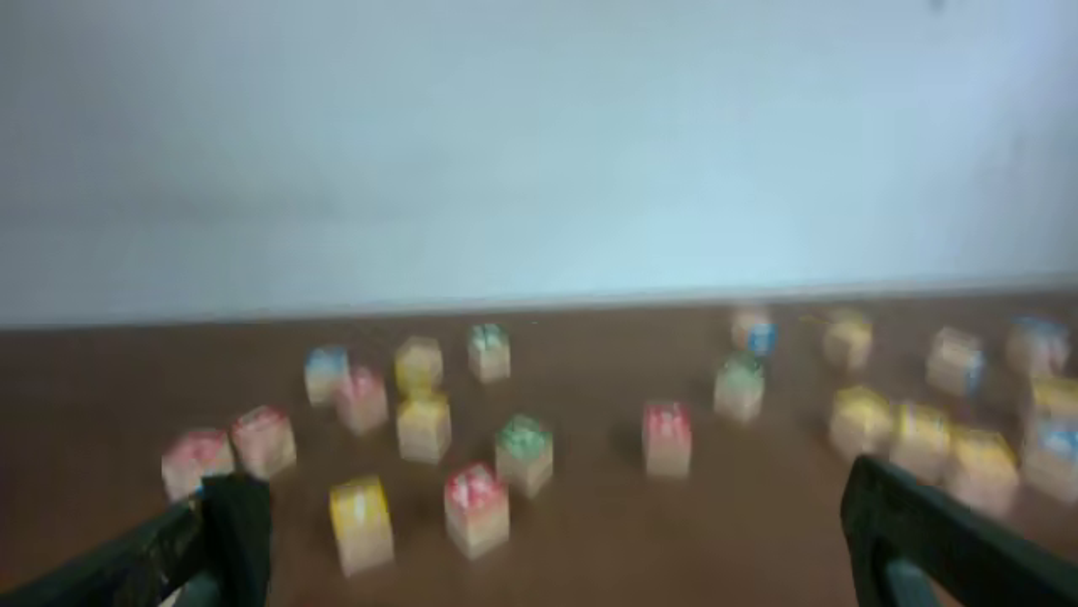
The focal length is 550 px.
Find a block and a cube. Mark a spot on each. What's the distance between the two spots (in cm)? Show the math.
Block: pixel (357, 498), depth ≈ 32.8 cm
Cube: pixel (477, 499), depth ≈ 32.9 cm
Gap in the image plane ≈ 7.2 cm
Depth gap = 32.9 − 32.8 = 0.1 cm
Straight-line distance = √(gap in the image plane² + depth gap²) = √(7.2² + 0.1²) = 7.2 cm
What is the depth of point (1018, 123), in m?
0.620
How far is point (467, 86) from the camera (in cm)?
54.6
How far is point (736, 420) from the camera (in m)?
0.454
